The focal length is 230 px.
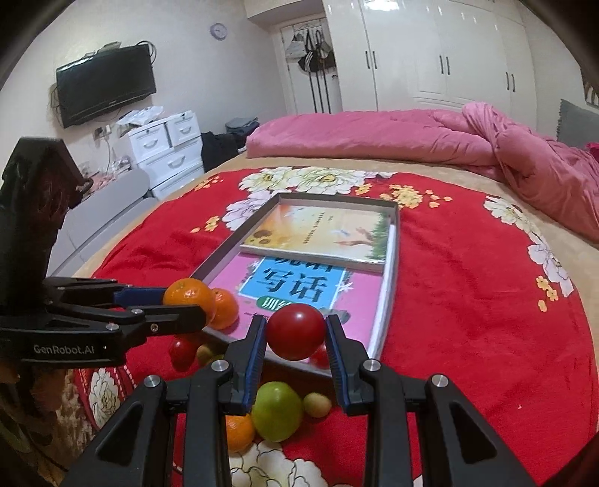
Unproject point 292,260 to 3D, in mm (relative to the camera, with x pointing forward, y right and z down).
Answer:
(306, -6, -2)

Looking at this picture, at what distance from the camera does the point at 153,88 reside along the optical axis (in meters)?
1.080

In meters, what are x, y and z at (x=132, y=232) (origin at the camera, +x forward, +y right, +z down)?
(0.453, -0.401, -0.072)

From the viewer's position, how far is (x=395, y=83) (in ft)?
5.652

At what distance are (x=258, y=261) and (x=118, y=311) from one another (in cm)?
22.9

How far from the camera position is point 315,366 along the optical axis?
17.5 cm

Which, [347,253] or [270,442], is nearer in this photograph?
[270,442]

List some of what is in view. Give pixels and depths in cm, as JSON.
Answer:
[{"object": "green fruit", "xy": [276, 410], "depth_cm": 14.1}, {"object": "red tomato", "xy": [296, 332], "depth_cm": 10.6}]

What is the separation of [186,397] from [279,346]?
54 mm

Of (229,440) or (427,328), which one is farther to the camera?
(427,328)

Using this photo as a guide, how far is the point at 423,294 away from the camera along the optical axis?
0.740ft

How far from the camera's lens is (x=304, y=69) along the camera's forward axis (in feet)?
7.918

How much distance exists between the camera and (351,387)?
0.070 m

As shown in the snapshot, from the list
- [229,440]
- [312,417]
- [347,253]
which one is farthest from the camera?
[347,253]

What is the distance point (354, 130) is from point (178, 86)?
1.782 metres

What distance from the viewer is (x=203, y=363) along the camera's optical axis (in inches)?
7.61

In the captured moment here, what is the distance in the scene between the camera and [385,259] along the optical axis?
0.265m

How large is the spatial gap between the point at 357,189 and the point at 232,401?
0.447 meters
